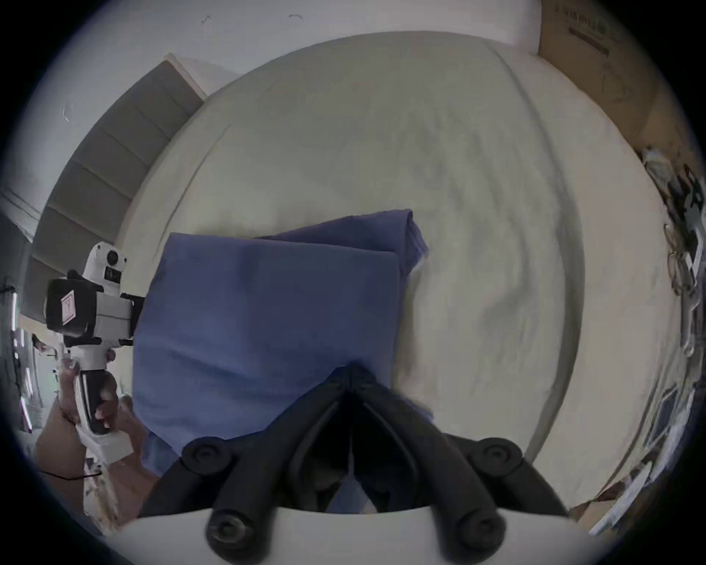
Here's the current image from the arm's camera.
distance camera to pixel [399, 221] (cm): 13.2
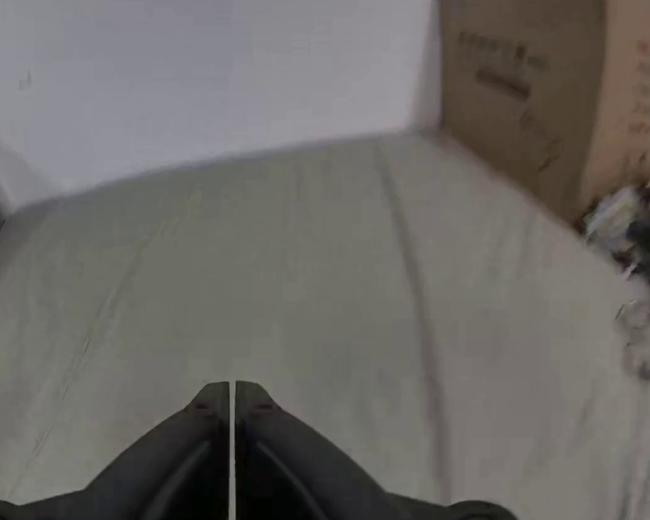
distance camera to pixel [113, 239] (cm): 66.8
